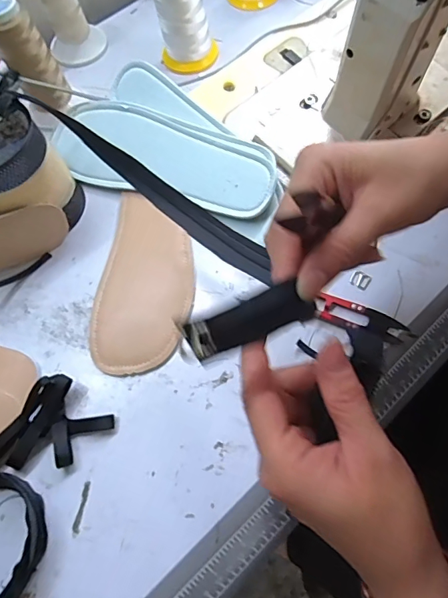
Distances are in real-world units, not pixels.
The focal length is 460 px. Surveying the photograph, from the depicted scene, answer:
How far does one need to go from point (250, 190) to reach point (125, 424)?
0.212 metres

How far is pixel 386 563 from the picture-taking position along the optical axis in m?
0.211

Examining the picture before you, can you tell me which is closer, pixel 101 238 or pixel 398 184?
pixel 398 184

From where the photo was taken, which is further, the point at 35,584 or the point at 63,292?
the point at 63,292

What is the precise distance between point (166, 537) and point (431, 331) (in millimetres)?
246

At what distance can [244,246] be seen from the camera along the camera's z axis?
318 mm

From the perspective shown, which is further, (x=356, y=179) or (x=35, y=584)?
(x=35, y=584)

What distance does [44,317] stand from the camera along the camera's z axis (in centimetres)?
39.9

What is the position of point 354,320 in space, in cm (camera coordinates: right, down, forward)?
(10.6, 1.4, 35.7)

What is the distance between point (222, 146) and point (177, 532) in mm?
304

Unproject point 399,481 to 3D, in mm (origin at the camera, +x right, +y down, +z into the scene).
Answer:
(82, 82, 208)

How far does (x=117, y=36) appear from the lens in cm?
52.6

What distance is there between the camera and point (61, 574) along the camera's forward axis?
32.4 centimetres

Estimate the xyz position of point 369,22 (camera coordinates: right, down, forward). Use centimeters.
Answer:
(10.6, -20.0, 30.5)

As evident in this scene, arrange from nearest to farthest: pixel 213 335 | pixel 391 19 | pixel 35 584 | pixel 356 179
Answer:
1. pixel 213 335
2. pixel 356 179
3. pixel 391 19
4. pixel 35 584

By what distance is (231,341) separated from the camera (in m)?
0.210

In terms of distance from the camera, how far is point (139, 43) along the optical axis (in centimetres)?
51.9

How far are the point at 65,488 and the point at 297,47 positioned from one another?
44.4cm

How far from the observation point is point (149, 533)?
32.5 centimetres

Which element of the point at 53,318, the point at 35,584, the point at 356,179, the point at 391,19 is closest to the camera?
the point at 356,179

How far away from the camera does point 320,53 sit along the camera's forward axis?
437 mm

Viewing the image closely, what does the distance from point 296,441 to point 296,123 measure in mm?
302

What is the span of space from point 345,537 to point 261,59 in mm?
425
